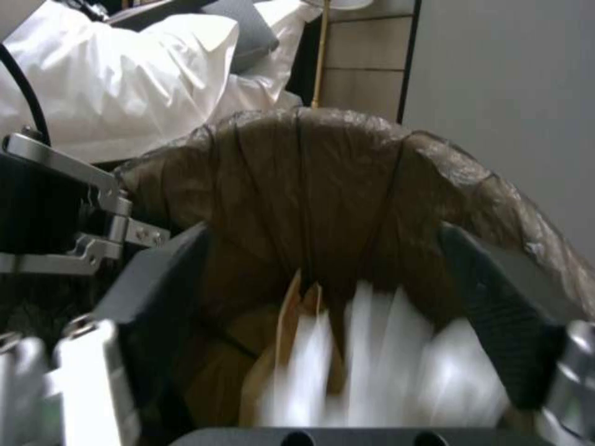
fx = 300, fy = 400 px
Using depth, how far is point column 63, row 101 from point column 571, row 71? Reply in plain English.
Answer:
Somewhere around 109.9 cm.
Out of point column 457, row 36 and point column 571, row 71, which is closer in? Reply in plain English.
Answer:
That would be point column 571, row 71.
How far away from the viewer does point column 426, row 18 sit? Reply in plain English.
Answer:
Roughly 90.2 cm from the viewpoint.
distance from point column 457, row 36 to point column 90, row 88? Reply in plain English.
Answer:
Estimated: 92.9 cm.
Quick one: depth of point column 237, row 98? Reply in plain English.
Answer:
93.0 cm.
how far between point column 237, row 98 and point column 426, row 18
Reply in plain English.
Answer:
About 60.1 cm apart.
does point column 463, row 134 sit further than 40 cm away from the lens
Write 1 for yes and 0 for no.
Answer:
1
Does point column 63, row 101 fall at a range of less than 140 cm from the camera? Write 1 for yes and 0 for no.
Answer:
1
